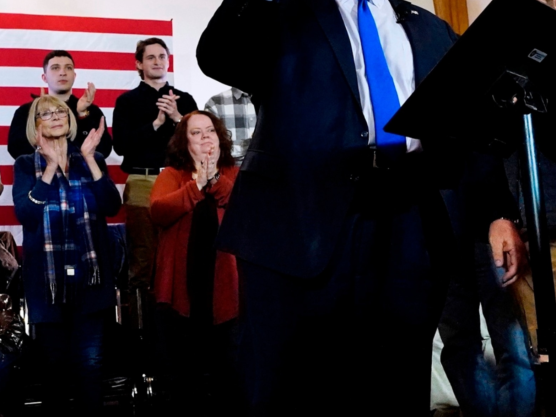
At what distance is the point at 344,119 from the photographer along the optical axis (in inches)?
61.1

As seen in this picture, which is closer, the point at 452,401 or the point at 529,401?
the point at 529,401

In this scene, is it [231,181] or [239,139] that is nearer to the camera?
[231,181]

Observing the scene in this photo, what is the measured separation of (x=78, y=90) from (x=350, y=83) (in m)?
4.28

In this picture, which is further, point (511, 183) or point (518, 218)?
point (511, 183)

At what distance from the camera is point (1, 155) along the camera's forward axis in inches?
210

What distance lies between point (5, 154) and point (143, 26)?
1.31 meters

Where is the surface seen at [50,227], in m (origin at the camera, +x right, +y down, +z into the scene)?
(-0.90, 0.08, 3.25)

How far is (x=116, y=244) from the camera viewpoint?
162 inches

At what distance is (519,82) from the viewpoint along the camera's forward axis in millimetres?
1476

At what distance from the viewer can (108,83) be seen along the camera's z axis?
5569mm

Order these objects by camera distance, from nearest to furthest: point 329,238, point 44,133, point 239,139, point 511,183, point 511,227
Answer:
point 329,238
point 511,227
point 511,183
point 44,133
point 239,139

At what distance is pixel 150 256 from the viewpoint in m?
4.08

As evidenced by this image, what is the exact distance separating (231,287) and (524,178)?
1910mm

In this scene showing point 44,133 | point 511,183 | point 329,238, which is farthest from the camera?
point 44,133

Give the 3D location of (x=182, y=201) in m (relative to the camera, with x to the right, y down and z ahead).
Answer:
(-0.40, -0.03, 3.42)

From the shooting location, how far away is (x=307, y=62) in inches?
63.0

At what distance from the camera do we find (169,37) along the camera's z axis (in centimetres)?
582

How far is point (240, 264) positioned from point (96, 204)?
6.22 ft

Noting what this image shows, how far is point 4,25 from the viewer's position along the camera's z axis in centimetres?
548

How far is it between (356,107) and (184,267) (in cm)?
193

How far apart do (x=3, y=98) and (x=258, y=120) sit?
4179 millimetres

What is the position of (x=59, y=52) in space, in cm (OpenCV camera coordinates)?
(-139, -99, 519)
